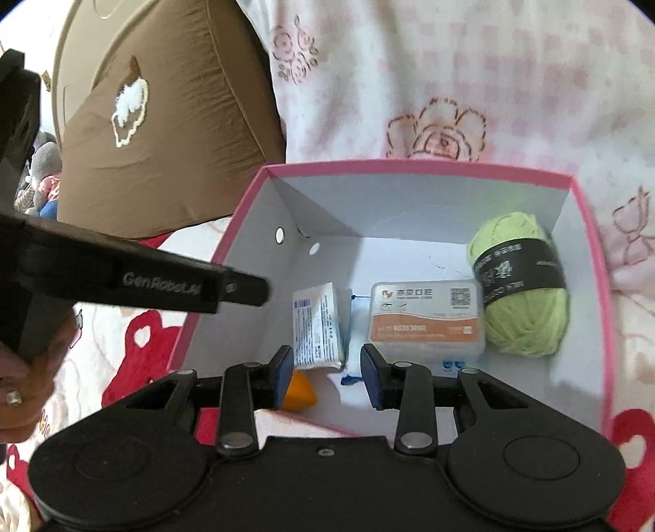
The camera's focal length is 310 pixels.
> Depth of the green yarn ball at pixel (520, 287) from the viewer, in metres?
approx. 0.19 m
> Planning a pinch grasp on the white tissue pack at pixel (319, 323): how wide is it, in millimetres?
approx. 42 mm
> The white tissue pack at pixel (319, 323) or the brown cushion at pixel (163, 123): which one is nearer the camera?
the white tissue pack
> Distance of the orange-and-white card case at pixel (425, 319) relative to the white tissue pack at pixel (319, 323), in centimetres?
approx. 10 cm
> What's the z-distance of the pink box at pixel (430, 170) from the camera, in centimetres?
approx. 22 cm
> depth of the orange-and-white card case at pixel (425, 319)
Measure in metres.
approx. 0.21 m
